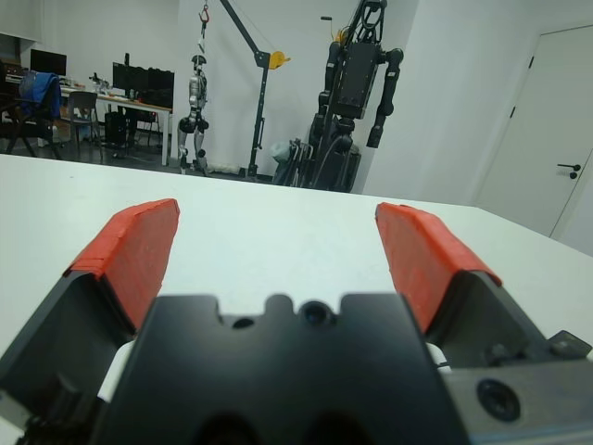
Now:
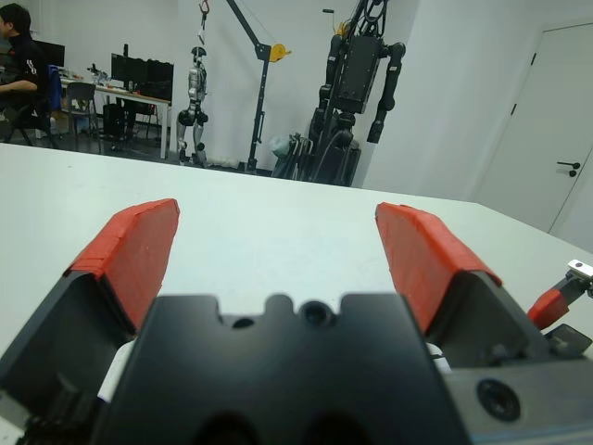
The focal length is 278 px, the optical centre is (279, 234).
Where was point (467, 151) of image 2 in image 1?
[467, 155]
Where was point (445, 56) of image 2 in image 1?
[443, 61]
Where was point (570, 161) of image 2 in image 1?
[570, 163]
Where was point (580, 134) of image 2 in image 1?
[580, 137]
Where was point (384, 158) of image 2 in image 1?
[384, 163]
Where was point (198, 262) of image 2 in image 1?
[198, 269]
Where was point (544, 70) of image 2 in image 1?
[542, 74]
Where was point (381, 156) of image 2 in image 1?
[381, 160]
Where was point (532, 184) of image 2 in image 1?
[532, 187]
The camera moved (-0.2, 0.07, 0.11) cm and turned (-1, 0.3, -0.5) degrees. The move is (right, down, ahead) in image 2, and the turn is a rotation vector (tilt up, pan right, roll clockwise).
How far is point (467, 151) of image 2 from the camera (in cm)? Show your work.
Match in image 1: (467, 155)
Lens distortion: small
With the camera's turn undone = (467, 155) rotated by (1, -0.3, 0.5) degrees = (467, 152)
Parallax in y = 152 - 151 = 1 px, too small to triangulate
Estimated depth ≈ 262.3 cm
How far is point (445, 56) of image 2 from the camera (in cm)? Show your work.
Match in image 1: (443, 61)
Lens distortion: small
With the camera's turn undone = (443, 61) rotated by (1, -0.3, 0.5) degrees = (444, 56)
Parallax in x = 444 - 445 = -1 px, too small to triangulate
Estimated depth ≈ 225.8 cm
